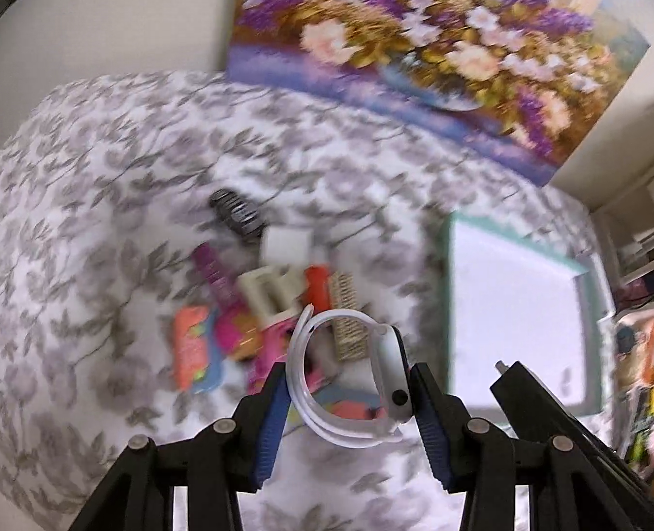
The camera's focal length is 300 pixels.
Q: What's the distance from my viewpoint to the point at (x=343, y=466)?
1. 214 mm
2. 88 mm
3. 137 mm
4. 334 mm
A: 1.
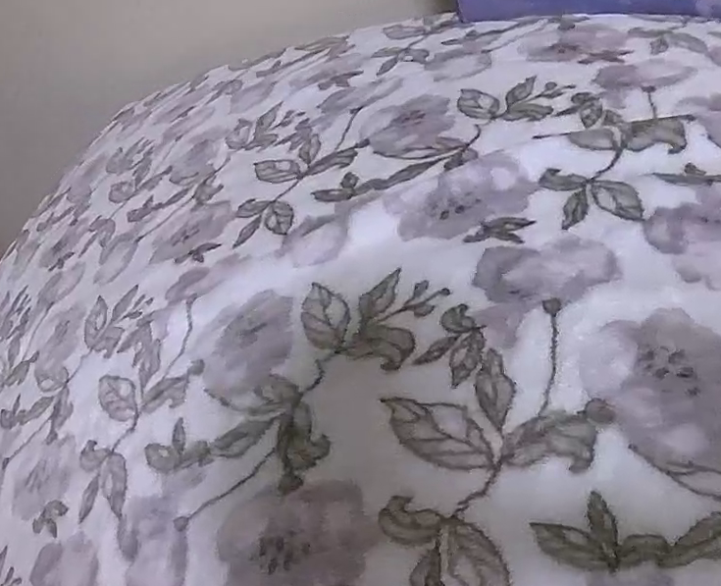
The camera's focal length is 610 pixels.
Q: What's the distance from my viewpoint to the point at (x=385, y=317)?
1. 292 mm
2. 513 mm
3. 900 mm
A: 1.
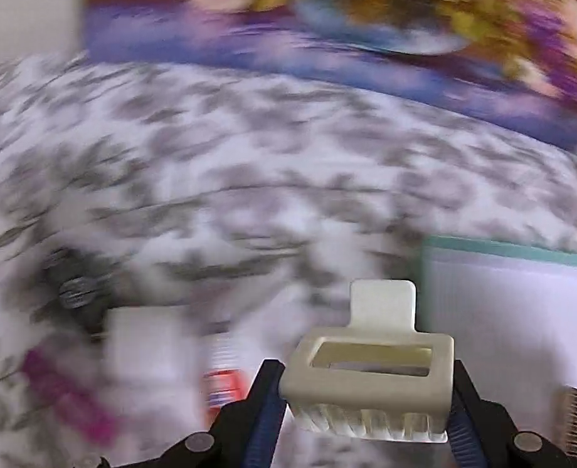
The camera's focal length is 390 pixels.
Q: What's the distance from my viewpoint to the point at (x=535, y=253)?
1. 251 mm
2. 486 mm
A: 1.
